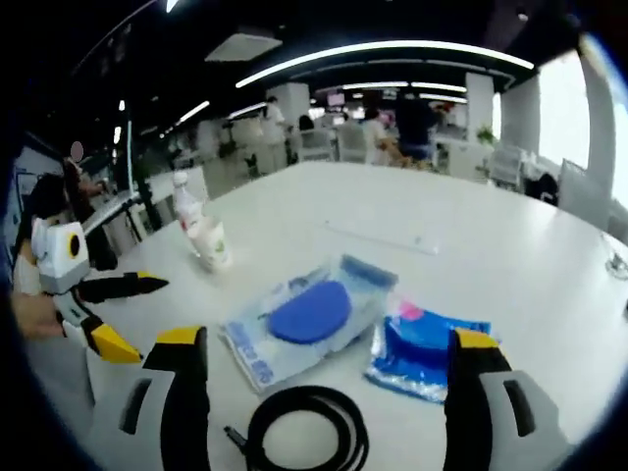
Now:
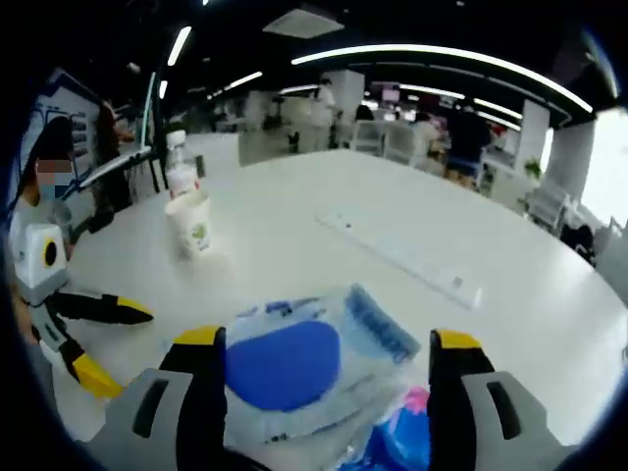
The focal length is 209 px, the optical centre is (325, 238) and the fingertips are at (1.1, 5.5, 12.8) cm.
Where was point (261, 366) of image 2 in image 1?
[298, 316]
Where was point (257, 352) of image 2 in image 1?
[291, 311]
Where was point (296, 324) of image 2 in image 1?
[313, 287]
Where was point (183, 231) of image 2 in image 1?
[208, 248]
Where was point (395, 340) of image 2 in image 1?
[381, 278]
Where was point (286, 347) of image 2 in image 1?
[309, 302]
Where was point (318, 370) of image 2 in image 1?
[336, 309]
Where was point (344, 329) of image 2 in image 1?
[346, 281]
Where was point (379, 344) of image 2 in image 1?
[371, 283]
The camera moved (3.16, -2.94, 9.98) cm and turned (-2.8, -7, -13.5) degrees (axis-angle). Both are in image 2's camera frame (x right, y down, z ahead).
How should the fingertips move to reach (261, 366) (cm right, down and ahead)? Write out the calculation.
In image 1: (298, 316)
Lens distortion: too large to triangulate
Estimated depth ≈ 14.1 cm
Right of the camera ≈ -5.2 cm
Down from the camera ≈ 10.4 cm
Offset = (right, down, depth) - fingertips = (-5.2, 10.4, 14.1) - (1.1, 5.5, 12.8) = (-6.3, 4.9, 1.3) cm
Between the fingers? no
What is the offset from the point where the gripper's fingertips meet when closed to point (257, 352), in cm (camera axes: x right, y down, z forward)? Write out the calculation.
In image 1: (291, 311)
Lens distortion: too large to triangulate
Estimated depth ≈ 15.1 cm
Right of the camera ≈ -5.7 cm
Down from the camera ≈ 9.6 cm
Offset = (right, down, depth) - fingertips = (-5.7, 9.6, 15.1) - (1.1, 5.5, 12.8) = (-6.8, 4.1, 2.3) cm
Between the fingers? no
